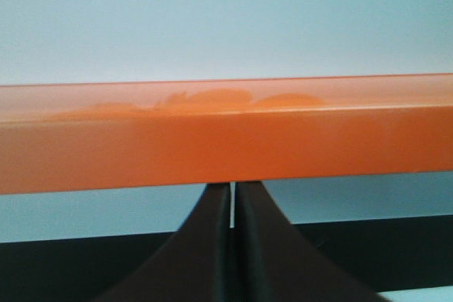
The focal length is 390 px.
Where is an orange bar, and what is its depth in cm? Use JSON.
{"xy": [63, 137], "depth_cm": 10.2}
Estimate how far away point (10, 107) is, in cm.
10.6
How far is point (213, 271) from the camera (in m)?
0.07
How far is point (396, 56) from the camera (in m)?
0.13
